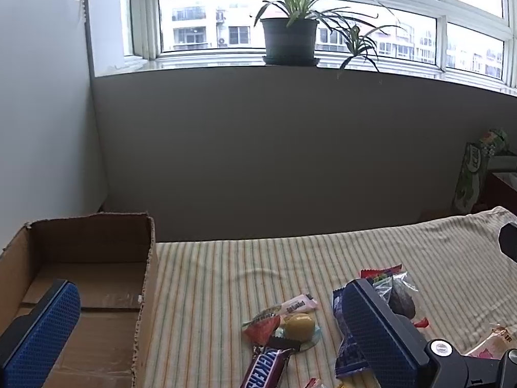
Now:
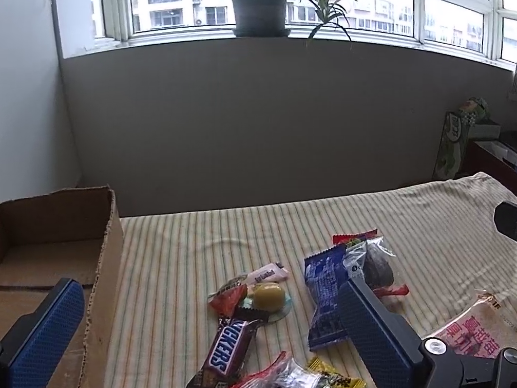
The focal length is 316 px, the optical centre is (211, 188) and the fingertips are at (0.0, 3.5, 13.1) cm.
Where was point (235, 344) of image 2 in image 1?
[269, 371]
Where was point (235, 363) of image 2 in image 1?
out of view
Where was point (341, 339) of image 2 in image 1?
[365, 368]
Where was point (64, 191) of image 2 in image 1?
[102, 215]
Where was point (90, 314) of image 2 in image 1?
[137, 341]
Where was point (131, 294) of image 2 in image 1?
[167, 319]
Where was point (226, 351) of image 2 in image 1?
[261, 377]
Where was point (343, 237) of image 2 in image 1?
[370, 272]
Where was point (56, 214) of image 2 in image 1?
[92, 236]
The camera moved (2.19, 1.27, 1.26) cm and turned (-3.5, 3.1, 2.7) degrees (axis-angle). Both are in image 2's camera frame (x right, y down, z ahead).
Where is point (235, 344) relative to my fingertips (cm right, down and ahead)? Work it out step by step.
Match in image 1: (269, 371)
Lens distortion: too large to triangulate
Estimated depth: about 20.3 cm
Right of the camera: about 1.7 cm
Down from the camera: about 11.0 cm
From the fingertips = (right, down, depth) - fingertips = (1.7, 11.0, 20.3) - (0.0, 3.5, 13.1) = (1.7, 7.5, 7.2) cm
Would closing now pinch that exact spot? no
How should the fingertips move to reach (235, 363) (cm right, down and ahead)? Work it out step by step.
Match in image 1: out of view, so can't triangulate
Estimated depth: about 19.1 cm
Right of the camera: about 1.7 cm
Down from the camera: about 11.9 cm
From the fingertips = (right, down, depth) - fingertips = (1.7, 11.9, 19.1) - (0.0, 3.5, 13.1) = (1.7, 8.4, 6.0) cm
Would closing now pinch that exact spot? no
